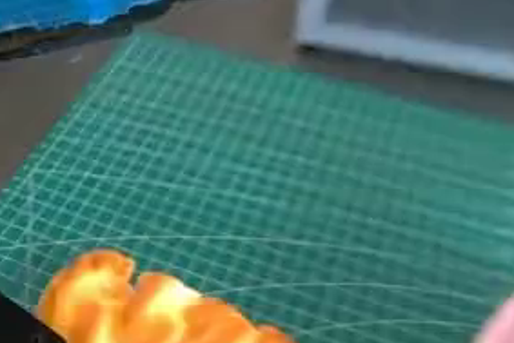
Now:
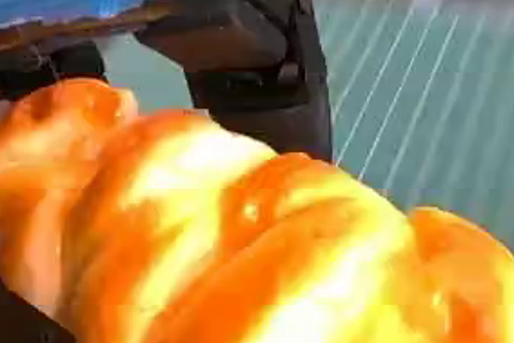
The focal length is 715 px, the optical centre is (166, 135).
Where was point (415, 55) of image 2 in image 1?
[295, 121]
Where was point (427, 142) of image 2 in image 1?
[300, 188]
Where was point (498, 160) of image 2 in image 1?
[344, 204]
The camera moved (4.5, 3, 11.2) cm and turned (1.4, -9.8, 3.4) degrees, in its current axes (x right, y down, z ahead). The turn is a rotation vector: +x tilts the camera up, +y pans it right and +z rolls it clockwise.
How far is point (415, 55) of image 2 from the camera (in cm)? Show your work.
Same point in image 1: (295, 121)
Lens distortion: small
Corrected for the turn = (295, 121) rotated by (-1.4, 9.8, -3.4) degrees = (426, 127)
Disparity in y = 127 - 55 = 72 px
Pixels from centre = 127 - 135 = -8 px
Depth = (focal length * move down - pixels from centre * move ahead) / disparity = (715 * 3 - (-8) * 11.2) / 72 = (2145 - (-89.6)) / 72 = 2234.6 / 72 = 31.0 cm
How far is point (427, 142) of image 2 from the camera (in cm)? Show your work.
Same point in image 1: (300, 188)
Lens distortion: small
Corrected for the turn = (300, 188) rotated by (-1.4, 9.8, -3.4) degrees = (436, 196)
Disparity in y = 196 - 142 = 54 px
Pixels from centre = 196 - 135 = 61 px
Depth = (focal length * move down - pixels from centre * move ahead) / disparity = (715 * 3 - 61 * 11.2) / 54 = (2145 - 683.2) / 54 = 1461.8 / 54 = 27.1 cm
